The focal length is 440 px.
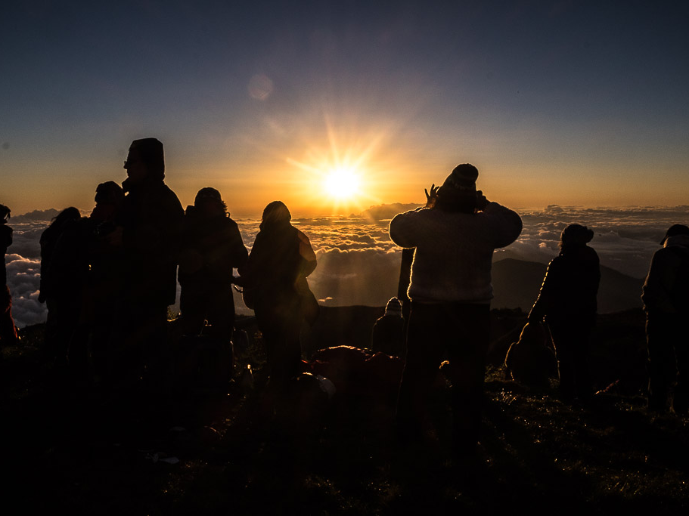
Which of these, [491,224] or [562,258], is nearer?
[491,224]

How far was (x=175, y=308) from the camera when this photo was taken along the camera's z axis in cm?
1724

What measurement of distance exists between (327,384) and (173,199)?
2.87 m

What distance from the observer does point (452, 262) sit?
3693 millimetres

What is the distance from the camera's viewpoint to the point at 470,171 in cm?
373

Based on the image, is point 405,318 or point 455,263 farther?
point 405,318

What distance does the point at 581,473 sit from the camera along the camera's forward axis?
166 inches

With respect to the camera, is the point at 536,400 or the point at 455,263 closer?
the point at 455,263

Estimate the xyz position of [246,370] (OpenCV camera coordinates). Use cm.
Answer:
(-135, 154, 594)

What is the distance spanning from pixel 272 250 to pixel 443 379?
11.1 ft

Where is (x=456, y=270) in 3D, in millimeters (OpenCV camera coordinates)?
(937, 108, 3690)

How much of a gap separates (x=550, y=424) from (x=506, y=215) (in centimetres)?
343

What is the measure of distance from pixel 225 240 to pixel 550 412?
5077 millimetres

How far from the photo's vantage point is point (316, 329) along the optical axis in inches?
790

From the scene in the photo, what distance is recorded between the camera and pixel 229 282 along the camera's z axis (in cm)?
579

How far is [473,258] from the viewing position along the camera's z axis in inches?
146

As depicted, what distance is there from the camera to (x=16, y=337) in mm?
8854

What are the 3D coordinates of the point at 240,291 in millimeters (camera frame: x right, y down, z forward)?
(-1305, 416, 5414)

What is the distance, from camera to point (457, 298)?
12.1 feet

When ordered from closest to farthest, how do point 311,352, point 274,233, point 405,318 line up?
point 274,233
point 405,318
point 311,352

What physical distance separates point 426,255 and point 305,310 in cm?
235

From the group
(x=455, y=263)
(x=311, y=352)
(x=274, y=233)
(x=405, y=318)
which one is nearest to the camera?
(x=455, y=263)

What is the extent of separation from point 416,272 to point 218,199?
10.5 feet
